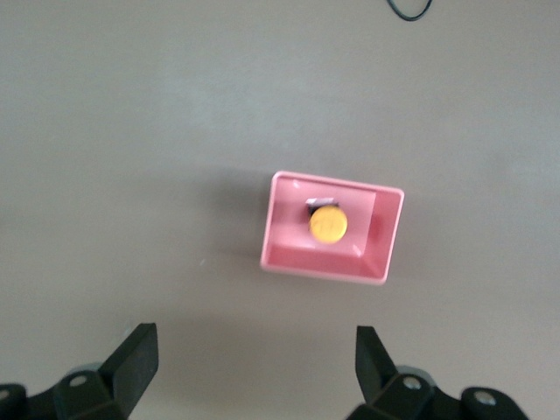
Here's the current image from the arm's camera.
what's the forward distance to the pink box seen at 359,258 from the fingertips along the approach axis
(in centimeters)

27.8 centimeters

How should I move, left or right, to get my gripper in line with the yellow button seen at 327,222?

right

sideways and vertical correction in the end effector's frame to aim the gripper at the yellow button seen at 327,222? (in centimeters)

right: 6.1 centimeters / up: 2.5 centimeters

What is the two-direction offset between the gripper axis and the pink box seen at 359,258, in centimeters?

right: 11.5 centimeters / down: 3.5 centimeters

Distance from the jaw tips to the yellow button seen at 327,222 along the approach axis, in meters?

0.198 meters

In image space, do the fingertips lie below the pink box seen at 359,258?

yes

